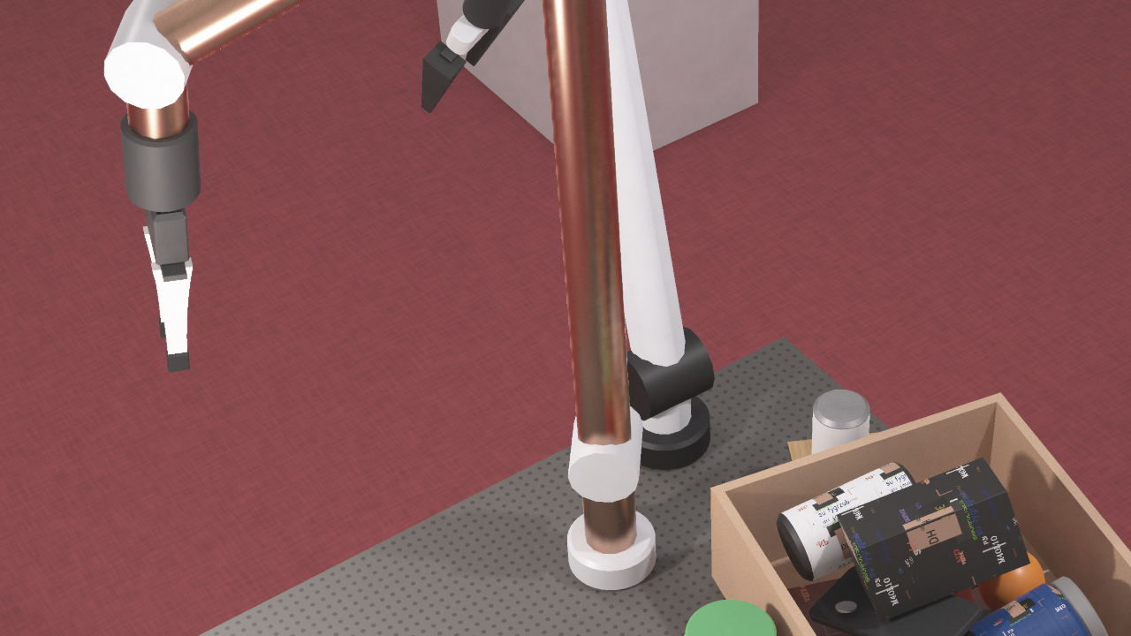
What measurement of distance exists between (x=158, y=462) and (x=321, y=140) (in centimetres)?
85.9

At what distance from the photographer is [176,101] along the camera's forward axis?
5.671 ft

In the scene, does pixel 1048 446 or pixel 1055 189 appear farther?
pixel 1055 189

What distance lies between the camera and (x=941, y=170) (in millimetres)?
3878

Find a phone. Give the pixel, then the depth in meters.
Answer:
[910,623], 1.867 meters

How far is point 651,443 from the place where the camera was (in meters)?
2.14

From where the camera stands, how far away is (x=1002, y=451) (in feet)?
6.74

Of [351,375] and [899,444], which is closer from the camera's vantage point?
[899,444]

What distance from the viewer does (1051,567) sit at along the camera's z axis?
2024mm

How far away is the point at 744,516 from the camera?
6.551 ft

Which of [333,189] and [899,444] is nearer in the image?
[899,444]

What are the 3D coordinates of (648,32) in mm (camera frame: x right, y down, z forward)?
(145, -501, 3790)

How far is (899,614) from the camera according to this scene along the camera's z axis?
1871 mm

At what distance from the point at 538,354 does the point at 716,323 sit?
30.2 centimetres

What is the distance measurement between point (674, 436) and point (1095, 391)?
148.2cm

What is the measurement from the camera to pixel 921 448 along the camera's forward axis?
2033 mm

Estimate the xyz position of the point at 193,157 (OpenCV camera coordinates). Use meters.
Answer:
(-0.305, -0.131, 1.772)

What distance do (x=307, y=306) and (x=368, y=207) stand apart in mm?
281
